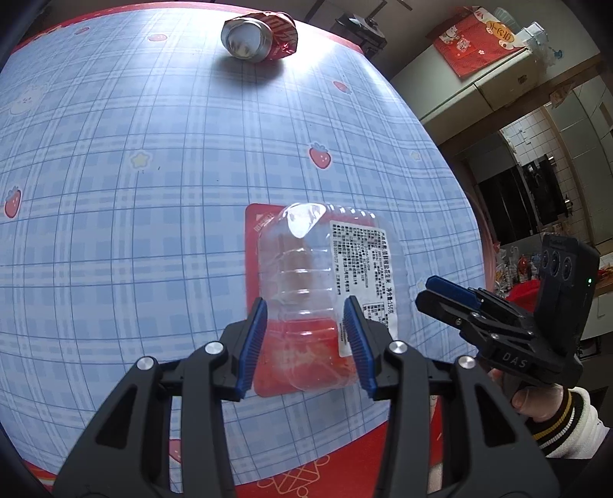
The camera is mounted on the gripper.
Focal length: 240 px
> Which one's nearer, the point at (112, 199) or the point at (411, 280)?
the point at (112, 199)
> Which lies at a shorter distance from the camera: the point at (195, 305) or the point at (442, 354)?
the point at (195, 305)
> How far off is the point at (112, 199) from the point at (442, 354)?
0.37 metres
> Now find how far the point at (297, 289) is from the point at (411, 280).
0.17 metres
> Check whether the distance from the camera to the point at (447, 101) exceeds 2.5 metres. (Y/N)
N
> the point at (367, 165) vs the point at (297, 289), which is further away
the point at (367, 165)
